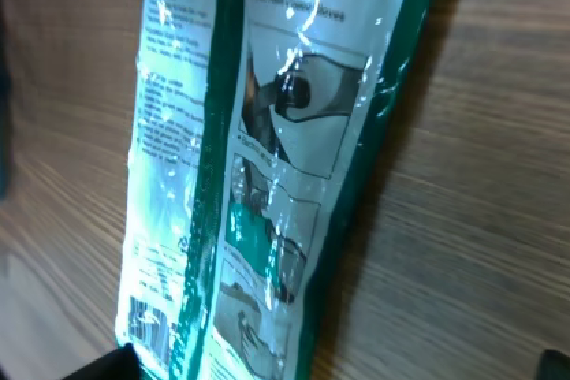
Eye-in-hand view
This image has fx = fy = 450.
**Suppose the barcode @ (152, 331) is centered in the frame; which way should the camera turn to center the pale green packet @ (319, 22) instead, right or left?**
right

**Suppose the barcode @ (152, 331) gets flicked horizontally so it crosses the whole picture before leaving. Does it go right or left?**
right

**If each object's y is its pixel distance from the top edge of the image, which is farther from zero, the barcode @ (152, 331) or the pale green packet @ (319, 22)?**
the barcode

